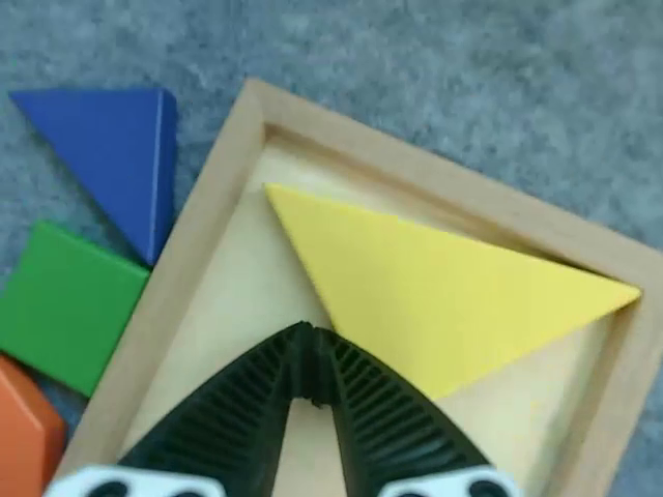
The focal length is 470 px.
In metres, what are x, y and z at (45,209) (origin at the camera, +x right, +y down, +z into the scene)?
(-0.085, -0.011, 0.133)

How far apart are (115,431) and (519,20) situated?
0.150 metres

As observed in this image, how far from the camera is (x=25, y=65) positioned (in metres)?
0.139

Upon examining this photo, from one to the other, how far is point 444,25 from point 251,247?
0.267ft

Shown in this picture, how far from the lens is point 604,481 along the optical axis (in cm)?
10.6

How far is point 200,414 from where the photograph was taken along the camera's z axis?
0.088 metres

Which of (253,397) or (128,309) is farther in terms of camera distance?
(128,309)

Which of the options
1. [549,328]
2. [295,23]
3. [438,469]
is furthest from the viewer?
[295,23]

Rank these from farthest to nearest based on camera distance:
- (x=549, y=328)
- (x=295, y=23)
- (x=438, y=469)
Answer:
(x=295, y=23) → (x=549, y=328) → (x=438, y=469)

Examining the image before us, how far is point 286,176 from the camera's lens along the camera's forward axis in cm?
12.6

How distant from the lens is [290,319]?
0.399ft

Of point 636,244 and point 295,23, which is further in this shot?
point 295,23

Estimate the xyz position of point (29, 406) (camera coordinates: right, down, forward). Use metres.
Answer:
(-0.079, 0.040, 0.117)

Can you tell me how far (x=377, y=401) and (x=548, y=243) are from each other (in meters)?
0.058

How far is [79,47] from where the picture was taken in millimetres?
138

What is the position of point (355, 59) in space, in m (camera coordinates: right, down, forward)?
(0.004, -0.053, 0.131)

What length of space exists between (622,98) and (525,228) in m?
0.046

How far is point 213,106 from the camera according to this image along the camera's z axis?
0.133 meters

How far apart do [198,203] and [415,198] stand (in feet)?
0.187

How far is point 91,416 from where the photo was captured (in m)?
0.114

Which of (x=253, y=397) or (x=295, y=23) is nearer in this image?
(x=253, y=397)

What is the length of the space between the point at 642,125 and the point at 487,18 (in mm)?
50

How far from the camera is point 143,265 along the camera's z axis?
0.423ft
